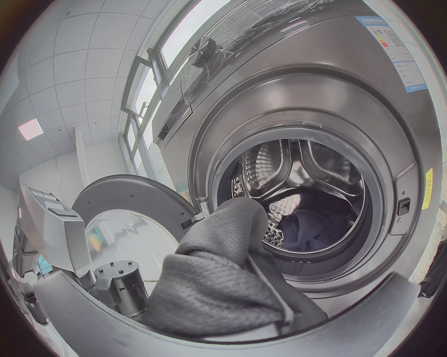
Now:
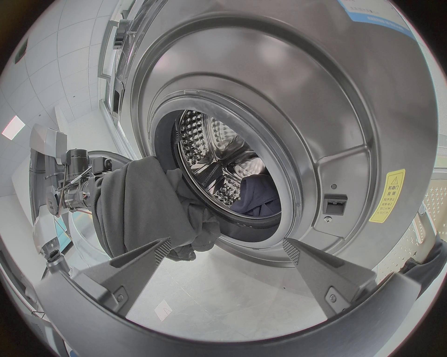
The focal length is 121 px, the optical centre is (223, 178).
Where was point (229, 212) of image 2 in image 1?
[284, 251]
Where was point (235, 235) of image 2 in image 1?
[300, 272]
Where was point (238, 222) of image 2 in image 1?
[294, 259]
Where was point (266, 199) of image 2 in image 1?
[315, 233]
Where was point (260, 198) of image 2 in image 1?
[311, 232]
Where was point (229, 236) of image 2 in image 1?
[294, 276]
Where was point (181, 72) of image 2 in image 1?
[294, 104]
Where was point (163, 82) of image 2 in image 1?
[265, 110]
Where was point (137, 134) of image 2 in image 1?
[191, 164]
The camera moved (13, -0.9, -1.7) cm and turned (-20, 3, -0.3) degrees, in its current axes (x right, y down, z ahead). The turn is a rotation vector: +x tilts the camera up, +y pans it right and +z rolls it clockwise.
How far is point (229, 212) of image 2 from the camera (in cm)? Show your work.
Same point in image 1: (284, 251)
Lens distortion: too large to triangulate
Depth ≈ 35.5 cm
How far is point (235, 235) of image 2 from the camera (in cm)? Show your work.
Same point in image 1: (300, 272)
Lens distortion: too large to triangulate
Depth ≈ 28.4 cm
